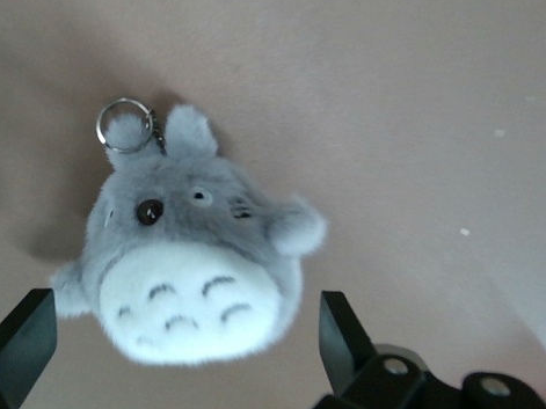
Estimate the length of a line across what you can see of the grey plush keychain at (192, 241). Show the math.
Physical span ≈ 8.3 cm
Opposite edges: (90, 212), (299, 273)
Apparent span = √((299 − 90)² + (273 − 212)²) = 218 px
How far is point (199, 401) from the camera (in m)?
0.27
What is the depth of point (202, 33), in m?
0.18
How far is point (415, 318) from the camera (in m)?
0.29
